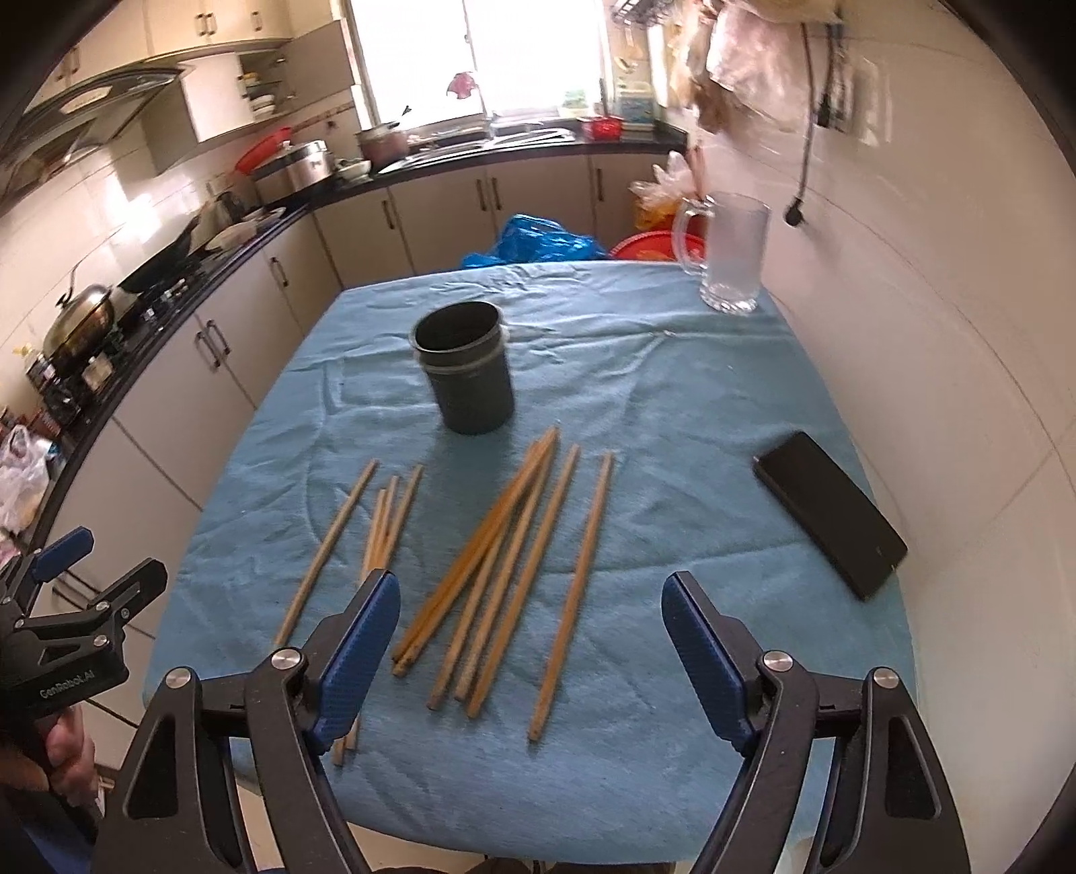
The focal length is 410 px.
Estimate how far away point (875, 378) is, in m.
0.415
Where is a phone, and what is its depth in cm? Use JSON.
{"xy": [861, 544], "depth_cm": 25.6}
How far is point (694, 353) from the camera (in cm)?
43.1
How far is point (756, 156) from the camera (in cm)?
60.3
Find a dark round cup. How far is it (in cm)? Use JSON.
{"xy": [465, 332], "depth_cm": 37.0}
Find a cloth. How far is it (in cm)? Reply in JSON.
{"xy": [618, 353], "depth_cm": 44.2}
